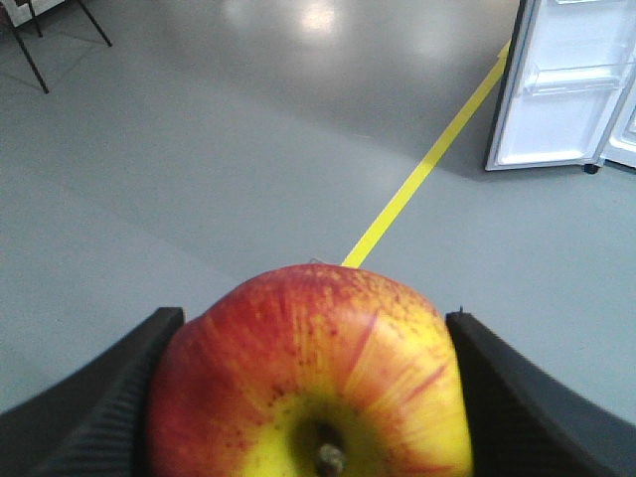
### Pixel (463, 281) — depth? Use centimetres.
150.9 cm.

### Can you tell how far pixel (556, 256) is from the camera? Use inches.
60.6 in.

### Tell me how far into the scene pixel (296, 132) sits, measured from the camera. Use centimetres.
209.0 cm.

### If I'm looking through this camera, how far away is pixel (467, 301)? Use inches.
57.5 in.

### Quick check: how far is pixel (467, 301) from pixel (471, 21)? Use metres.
1.753 m.

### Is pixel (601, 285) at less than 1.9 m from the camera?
Yes.

